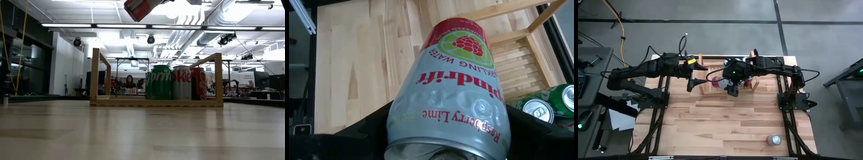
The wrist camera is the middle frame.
Input: Looking at the image, how far left or right of the fingertips is the bare slats @ [520, 62]?
A: left by 0.238 m
B: right by 0.238 m
Output: B
Input: How far must I push the gripper forward so the fingertips line up with the bare slats @ [520, 62]?
A: 0.149 m
B: 0.214 m
C: 0.309 m
D: 0.103 m
Output: C
